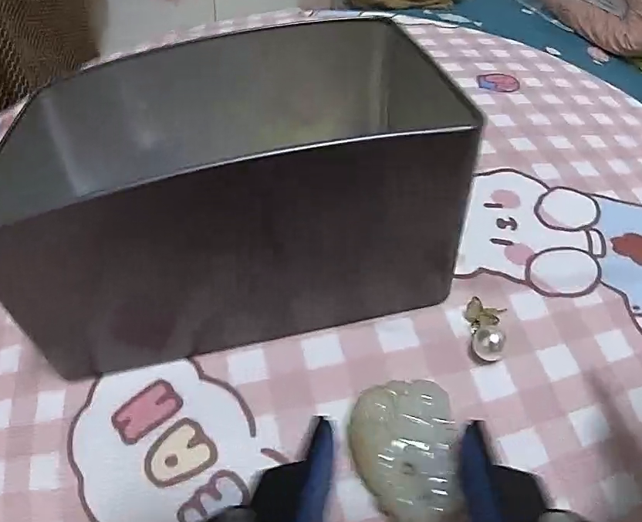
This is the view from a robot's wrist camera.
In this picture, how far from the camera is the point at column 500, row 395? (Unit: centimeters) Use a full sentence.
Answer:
The camera is separated from the point at column 500, row 395 by 13.0 centimeters.
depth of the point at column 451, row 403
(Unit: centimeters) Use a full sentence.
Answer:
The estimated depth of the point at column 451, row 403 from the camera is 13.0 centimeters.
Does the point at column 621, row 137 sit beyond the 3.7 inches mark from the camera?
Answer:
yes
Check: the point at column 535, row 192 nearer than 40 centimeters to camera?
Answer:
yes
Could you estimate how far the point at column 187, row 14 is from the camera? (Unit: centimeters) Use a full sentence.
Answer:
Relative to the camera, the point at column 187, row 14 sits at a depth of 127.6 centimeters.
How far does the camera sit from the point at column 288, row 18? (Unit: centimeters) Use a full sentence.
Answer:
Measured from the camera, the point at column 288, row 18 is 36.4 centimeters away.
